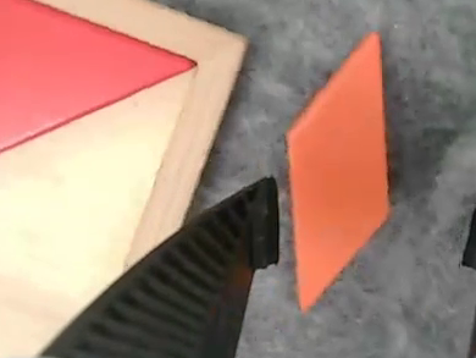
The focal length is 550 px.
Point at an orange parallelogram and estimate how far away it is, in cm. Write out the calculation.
Location: (339, 171)
Edges: (288, 174), (387, 169)
Size in the image = √((387 - 288)² + (174 - 169)²) = 99 px
Real size ≈ 2.6 cm
Distance = focal length · real size / size in the image = 550 · 2.6 / 99 = 14.4 cm
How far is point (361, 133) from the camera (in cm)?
14.3
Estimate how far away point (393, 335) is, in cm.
15.9
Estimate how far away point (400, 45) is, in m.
0.148
